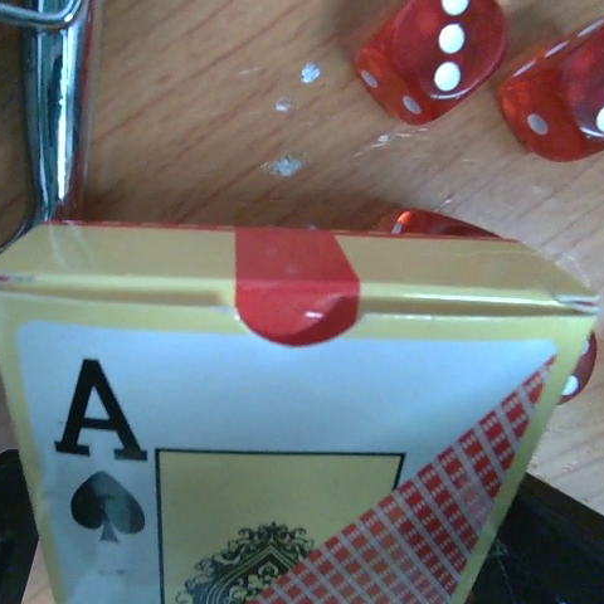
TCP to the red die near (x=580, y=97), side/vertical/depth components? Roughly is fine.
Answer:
Should be 0.05 metres right, 0.07 metres up and 0.00 metres forward.
